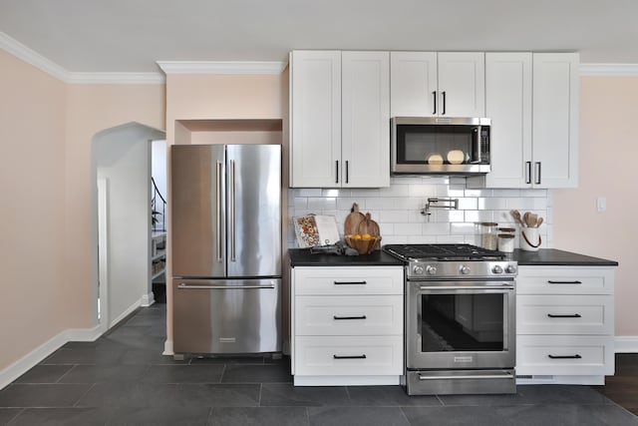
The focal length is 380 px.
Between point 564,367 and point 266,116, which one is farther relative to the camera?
point 266,116

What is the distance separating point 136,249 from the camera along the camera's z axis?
4.79 m

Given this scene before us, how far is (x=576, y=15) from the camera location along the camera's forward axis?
2.43 meters

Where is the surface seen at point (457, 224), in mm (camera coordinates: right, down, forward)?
(1215, 105, 3354)

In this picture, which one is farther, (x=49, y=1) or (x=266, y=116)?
(x=266, y=116)

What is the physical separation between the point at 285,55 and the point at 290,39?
321mm

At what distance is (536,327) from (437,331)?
0.73 meters

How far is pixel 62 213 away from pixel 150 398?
199cm

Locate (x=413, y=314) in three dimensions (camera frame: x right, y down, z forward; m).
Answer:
(0.65, 0.70, 2.61)

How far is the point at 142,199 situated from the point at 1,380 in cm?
250

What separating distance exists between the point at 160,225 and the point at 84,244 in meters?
3.41

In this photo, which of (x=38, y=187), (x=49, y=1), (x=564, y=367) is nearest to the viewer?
(x=49, y=1)

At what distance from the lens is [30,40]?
280 centimetres

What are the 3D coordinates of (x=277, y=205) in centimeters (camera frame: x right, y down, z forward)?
(-34, -7, 313)

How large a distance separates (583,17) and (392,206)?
1.83 metres

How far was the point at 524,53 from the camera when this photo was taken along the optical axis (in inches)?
119

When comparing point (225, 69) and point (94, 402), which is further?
point (225, 69)

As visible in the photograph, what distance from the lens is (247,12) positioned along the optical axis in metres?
2.39

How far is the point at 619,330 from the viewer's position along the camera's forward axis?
3.36 metres

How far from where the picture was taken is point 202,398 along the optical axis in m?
2.59

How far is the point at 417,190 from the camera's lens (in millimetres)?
3344

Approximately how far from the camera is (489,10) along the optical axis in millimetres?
2369

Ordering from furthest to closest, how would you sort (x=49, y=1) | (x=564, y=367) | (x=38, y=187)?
1. (x=38, y=187)
2. (x=564, y=367)
3. (x=49, y=1)
